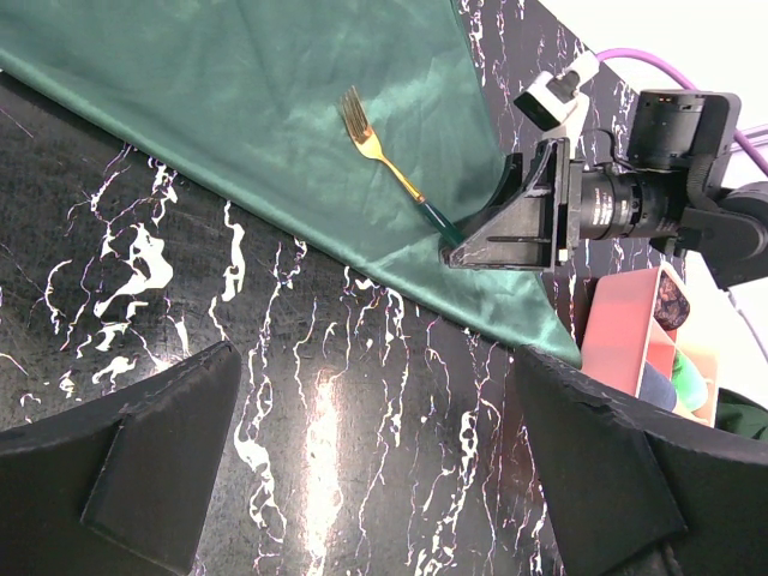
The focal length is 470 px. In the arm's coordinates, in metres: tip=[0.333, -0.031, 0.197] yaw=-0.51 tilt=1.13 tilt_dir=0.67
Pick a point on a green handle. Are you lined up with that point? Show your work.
Green handle: at (441, 222)
Spot straight below the gripper: (195, 348)
Offset right in the picture ≈ 0.205 m
Offset up in the picture ≈ 0.117 m
Picture right, in the arm's axes = (cos(yaw), sin(yaw)) = (cos(-0.51), sin(-0.51)) = (0.873, -0.488)
Picture up, in the arm's axes = (-sin(yaw), cos(yaw)) = (0.488, 0.873)
Move = offset right · picture right + offset up · picture up = 0.205 · (0.873, -0.488) + 0.117 · (0.488, 0.873) = (0.236, 0.002) m
New position = tip + move = (0.333, -0.031) + (0.236, 0.002) = (0.569, -0.029) m
Distance to move = √(0.236² + 0.002²) = 0.236 m
Lined up (within 0.02 m)? 0.236 ≥ 0.02, so no
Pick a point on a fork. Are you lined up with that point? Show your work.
Fork: at (364, 137)
Spot straight below the gripper: (195, 348)
Offset right in the picture ≈ 0.121 m
Offset up in the picture ≈ 0.174 m
Picture right, in the arm's axes = (cos(yaw), sin(yaw)) = (cos(-0.51), sin(-0.51)) = (0.873, -0.488)
Picture up, in the arm's axes = (-sin(yaw), cos(yaw)) = (0.488, 0.873)
Move = offset right · picture right + offset up · picture up = 0.121 · (0.873, -0.488) + 0.174 · (0.488, 0.873) = (0.191, 0.093) m
New position = tip + move = (0.333, -0.031) + (0.191, 0.093) = (0.524, 0.062) m
Distance to move = √(0.191² + 0.093²) = 0.212 m
Lined up (within 0.02 m)? 0.212 ≥ 0.02, so no
